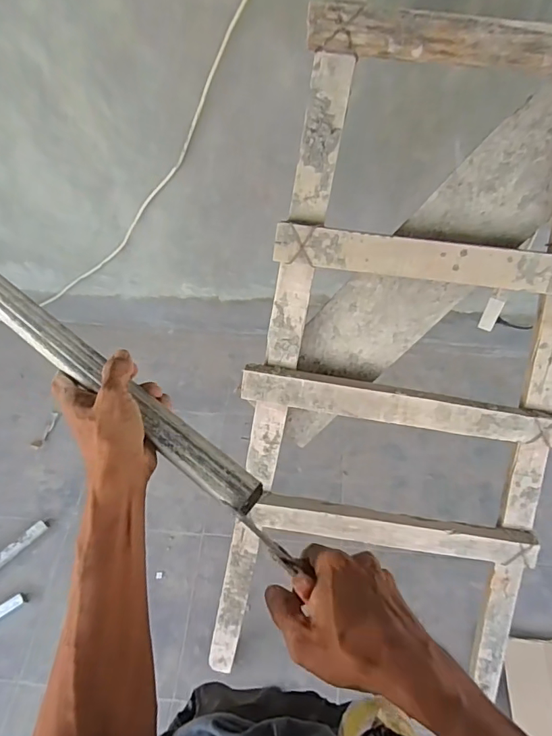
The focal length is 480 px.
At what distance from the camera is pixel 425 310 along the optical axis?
35.38 inches

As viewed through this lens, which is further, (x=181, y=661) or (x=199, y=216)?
(x=199, y=216)

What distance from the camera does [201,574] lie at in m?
1.34

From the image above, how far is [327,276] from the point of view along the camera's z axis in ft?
4.67

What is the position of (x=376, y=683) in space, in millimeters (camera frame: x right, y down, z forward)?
(63, 198, 300)

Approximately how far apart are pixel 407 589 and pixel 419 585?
35 mm

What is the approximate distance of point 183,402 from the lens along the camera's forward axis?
5.548 feet

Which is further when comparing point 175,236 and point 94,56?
point 175,236

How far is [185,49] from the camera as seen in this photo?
101.1 centimetres

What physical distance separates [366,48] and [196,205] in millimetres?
715

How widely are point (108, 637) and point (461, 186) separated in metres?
0.83

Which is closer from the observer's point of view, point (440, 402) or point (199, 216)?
point (440, 402)

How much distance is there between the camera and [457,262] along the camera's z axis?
782 millimetres

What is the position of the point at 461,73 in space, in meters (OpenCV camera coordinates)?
(0.396, -0.628, 1.022)

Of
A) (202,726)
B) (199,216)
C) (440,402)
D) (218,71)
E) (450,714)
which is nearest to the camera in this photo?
(450,714)

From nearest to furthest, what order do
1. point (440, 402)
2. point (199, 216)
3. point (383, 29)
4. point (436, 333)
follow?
point (383, 29), point (440, 402), point (199, 216), point (436, 333)

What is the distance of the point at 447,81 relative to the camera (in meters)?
1.03

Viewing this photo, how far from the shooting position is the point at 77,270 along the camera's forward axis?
1.62m

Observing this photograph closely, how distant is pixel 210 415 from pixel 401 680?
1.33 meters

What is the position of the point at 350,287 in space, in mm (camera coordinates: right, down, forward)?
(141, -153, 907)

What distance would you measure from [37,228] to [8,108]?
38.7cm

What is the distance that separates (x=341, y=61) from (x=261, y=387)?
1.824 feet

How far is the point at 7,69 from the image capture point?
1.09 m
